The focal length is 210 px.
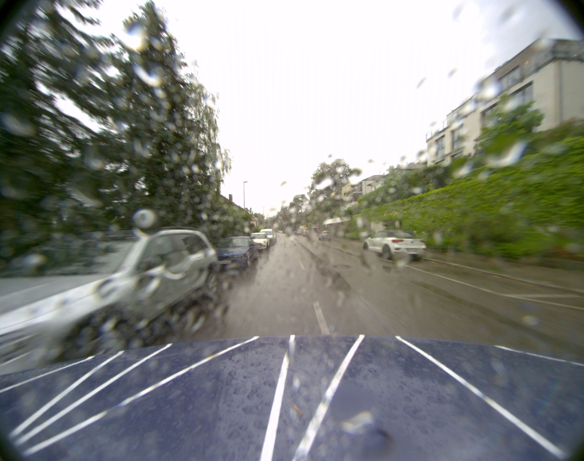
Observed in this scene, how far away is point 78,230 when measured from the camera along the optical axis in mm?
5907

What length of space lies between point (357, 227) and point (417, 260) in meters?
22.5

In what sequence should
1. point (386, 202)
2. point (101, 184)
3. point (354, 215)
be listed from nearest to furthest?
point (101, 184)
point (386, 202)
point (354, 215)

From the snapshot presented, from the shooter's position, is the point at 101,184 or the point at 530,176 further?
the point at 530,176

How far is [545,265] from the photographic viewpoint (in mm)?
7066

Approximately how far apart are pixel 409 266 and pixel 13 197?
44.0 feet

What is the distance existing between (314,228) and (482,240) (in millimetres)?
56158

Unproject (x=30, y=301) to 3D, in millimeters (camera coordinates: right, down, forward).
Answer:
(-2578, 674, 2014)

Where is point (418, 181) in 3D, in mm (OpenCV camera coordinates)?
(10655, -4313, 17456)

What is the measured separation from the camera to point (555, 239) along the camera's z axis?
8.31 metres

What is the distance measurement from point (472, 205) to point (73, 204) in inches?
703

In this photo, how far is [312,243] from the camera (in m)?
24.2

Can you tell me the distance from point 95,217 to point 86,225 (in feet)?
1.26

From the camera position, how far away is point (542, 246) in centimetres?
751

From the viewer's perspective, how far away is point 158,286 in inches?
115

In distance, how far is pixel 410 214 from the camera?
18.1 meters

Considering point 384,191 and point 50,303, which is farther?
point 384,191

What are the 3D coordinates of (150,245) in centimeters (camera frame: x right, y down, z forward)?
(-221, 20, 319)

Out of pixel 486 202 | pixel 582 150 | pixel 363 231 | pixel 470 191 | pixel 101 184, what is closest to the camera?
pixel 101 184

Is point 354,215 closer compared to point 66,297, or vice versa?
point 66,297

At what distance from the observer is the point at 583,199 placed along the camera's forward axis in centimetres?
753

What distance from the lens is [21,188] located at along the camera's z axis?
551 cm

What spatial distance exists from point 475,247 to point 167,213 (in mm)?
15276
